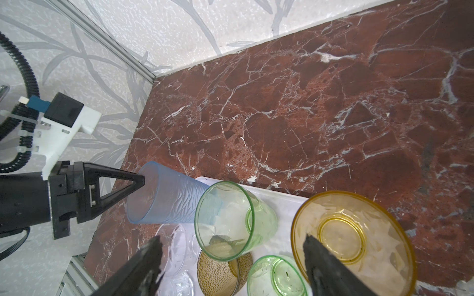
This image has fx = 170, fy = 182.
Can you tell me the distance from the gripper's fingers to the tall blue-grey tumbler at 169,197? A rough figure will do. 17 centimeters
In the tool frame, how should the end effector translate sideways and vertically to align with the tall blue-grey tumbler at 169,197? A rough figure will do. left 9 centimeters, down 8 centimeters
